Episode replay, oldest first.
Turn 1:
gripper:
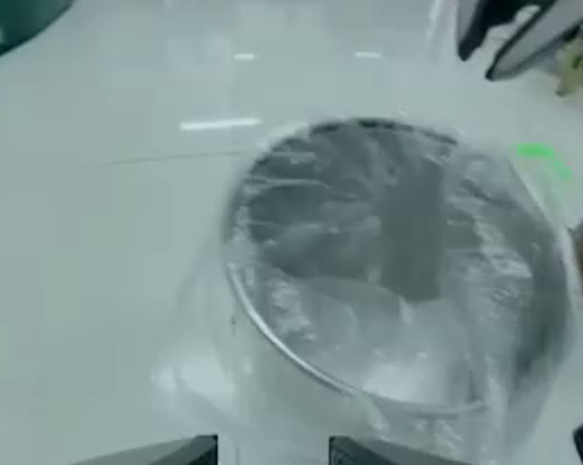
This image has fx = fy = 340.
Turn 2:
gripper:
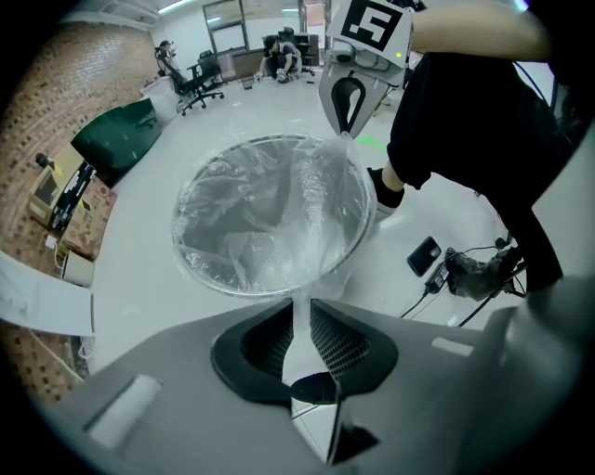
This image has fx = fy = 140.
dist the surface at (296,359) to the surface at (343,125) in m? 0.527m
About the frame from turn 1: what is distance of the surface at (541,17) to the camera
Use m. 0.202m
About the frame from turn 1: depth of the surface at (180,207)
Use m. 0.567m
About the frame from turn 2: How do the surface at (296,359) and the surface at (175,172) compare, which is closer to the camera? the surface at (296,359)
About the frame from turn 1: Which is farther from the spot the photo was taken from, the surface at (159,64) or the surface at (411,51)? the surface at (411,51)
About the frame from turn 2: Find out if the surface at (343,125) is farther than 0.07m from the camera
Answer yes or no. yes
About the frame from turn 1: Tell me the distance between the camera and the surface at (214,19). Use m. 0.996m
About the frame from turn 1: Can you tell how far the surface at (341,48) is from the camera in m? 0.921m
